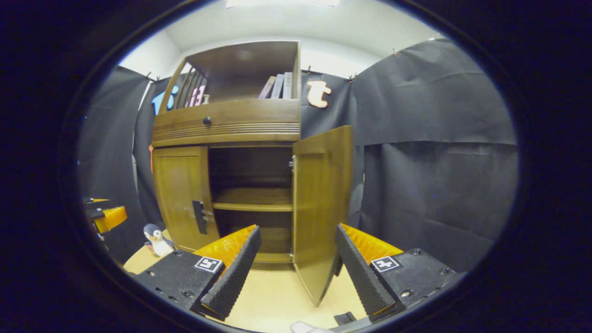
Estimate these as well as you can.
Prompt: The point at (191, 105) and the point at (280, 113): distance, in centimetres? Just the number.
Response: 58.3

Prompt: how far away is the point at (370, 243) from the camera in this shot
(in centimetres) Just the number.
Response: 9.7

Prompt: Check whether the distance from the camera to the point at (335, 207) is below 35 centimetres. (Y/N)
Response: Y.

